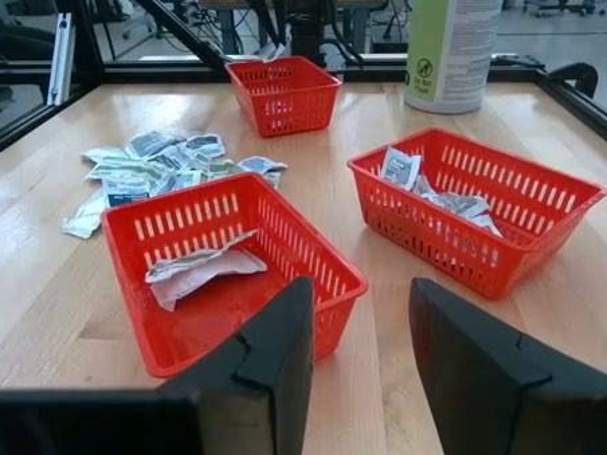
please estimate depth for the point at (312, 48) 67.9 centimetres.
Any idea how far the point at (61, 149) is from the point at (312, 48)? 38.7 centimetres.
Next, the distance between the point at (275, 159) and the point at (336, 406). 30.0 centimetres.
Quick one: depth of the point at (61, 149)? 50.6 centimetres.
From where this photo was taken, how far away is the point at (316, 90)? 49.8 centimetres.
Distance of the point at (485, 399) relative to the point at (316, 90)? 46.8 centimetres.
I'd like the distance from the camera to the point at (275, 159). 47.1 centimetres.
